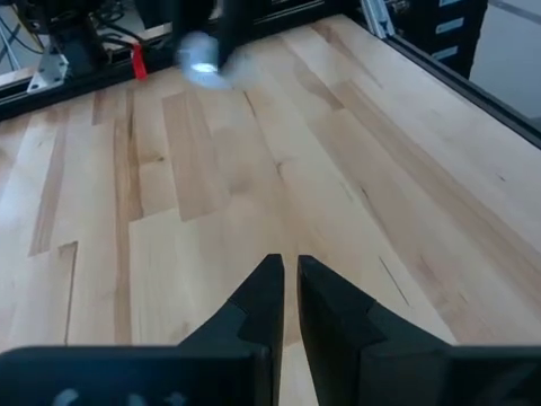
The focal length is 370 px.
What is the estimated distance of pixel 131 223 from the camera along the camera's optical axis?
300mm

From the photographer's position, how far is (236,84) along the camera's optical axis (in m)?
0.434

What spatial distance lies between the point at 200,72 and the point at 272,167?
109mm

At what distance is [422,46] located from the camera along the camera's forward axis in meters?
0.582

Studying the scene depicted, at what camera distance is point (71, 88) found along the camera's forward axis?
1.571 ft

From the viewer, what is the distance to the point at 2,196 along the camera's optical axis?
14.08 inches

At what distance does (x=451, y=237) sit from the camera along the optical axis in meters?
0.242

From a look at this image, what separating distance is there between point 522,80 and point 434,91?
1774mm

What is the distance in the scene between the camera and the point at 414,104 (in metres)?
0.348

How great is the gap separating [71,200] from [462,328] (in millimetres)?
329

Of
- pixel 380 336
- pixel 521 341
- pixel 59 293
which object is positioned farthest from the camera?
pixel 59 293

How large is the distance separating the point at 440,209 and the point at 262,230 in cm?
12.7

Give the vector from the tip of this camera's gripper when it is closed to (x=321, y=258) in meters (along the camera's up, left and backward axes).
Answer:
(-0.018, -0.028, -0.138)

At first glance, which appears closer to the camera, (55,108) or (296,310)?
(296,310)

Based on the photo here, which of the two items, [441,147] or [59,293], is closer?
[59,293]

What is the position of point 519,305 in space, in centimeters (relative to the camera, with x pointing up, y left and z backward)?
(-5.7, -13.8, -20.5)

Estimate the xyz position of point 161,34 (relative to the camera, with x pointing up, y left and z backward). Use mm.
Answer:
(248, 160, -530)

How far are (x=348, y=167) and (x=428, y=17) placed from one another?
0.394 meters

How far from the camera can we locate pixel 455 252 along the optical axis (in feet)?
0.768

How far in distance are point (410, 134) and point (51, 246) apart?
0.320 metres

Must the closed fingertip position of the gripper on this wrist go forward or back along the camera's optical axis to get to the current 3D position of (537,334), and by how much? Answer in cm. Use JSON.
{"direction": "forward", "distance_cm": 8.4}

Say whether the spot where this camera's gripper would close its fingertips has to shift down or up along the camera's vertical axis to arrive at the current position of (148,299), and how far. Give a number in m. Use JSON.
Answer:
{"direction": "down", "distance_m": 0.046}

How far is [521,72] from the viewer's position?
1783 mm

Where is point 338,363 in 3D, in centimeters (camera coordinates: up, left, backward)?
(-3.0, -1.2, -6.7)

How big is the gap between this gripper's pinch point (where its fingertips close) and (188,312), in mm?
148

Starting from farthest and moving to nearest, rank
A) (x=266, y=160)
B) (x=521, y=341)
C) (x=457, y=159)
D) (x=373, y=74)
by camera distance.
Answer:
(x=373, y=74) → (x=266, y=160) → (x=457, y=159) → (x=521, y=341)

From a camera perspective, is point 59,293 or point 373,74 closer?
point 59,293
